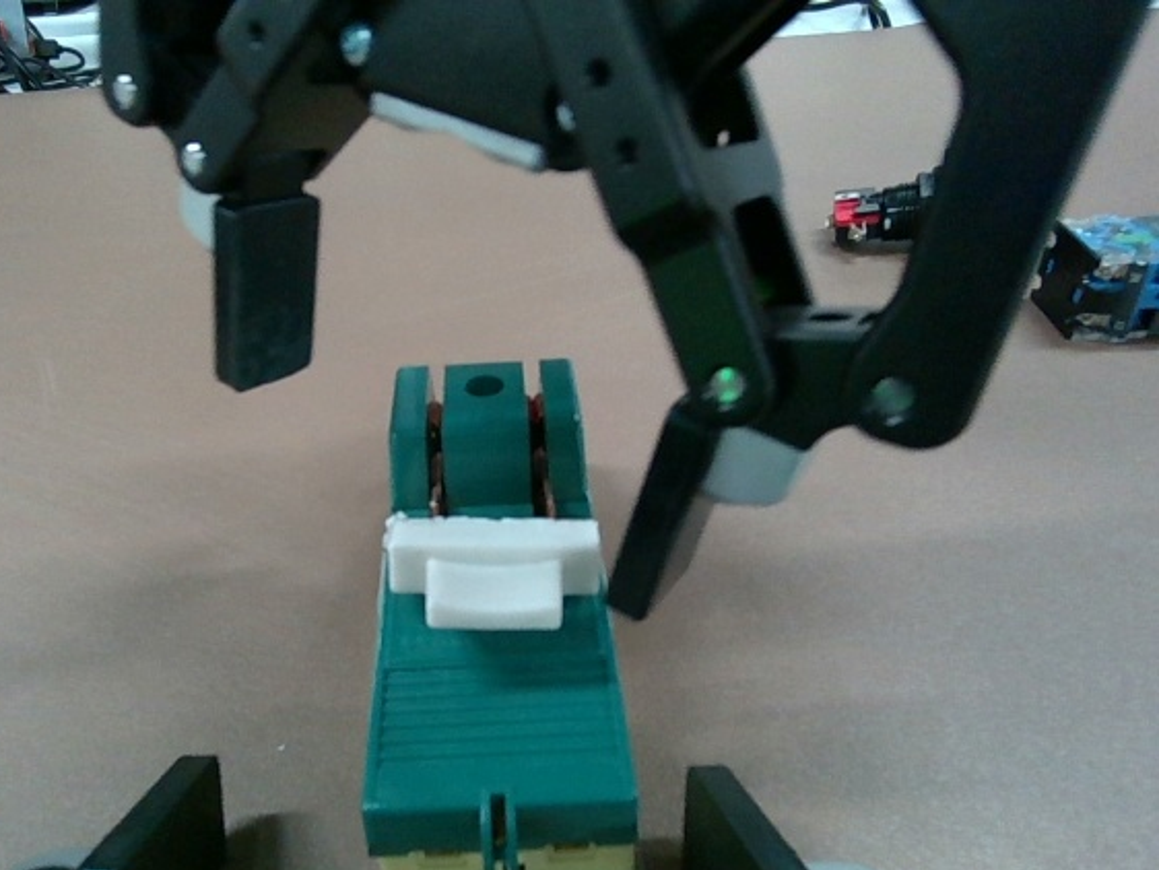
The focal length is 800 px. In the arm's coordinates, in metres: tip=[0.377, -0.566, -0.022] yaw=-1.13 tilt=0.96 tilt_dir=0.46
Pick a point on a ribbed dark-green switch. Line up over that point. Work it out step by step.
Ribbed dark-green switch: at (495, 660)
Where the gripper would land: (455, 805)
Error right in the image ~ 0.011 m
Error up in the image ~ 0.005 m
Image right, in the arm's axes = (cos(yaw), sin(yaw)) = (cos(-1.13), sin(-1.13)) = (0.427, -0.904)
Image up, in the arm's axes = (-sin(yaw), cos(yaw)) = (0.904, 0.427)
Move = error right * image right + error up * image up = 0.011 * (0.427, -0.904) + 0.005 * (0.904, 0.427) = (0.009, -0.008) m
Goal = tip + move = (0.377, -0.566) + (0.009, -0.008) = (0.386, -0.574) m
Distance to move = sqrt(0.009**2 + (-0.008)**2) = 0.012 m
Lined up before moving (within 0.02 m)? 0.012 < 0.02, so yes
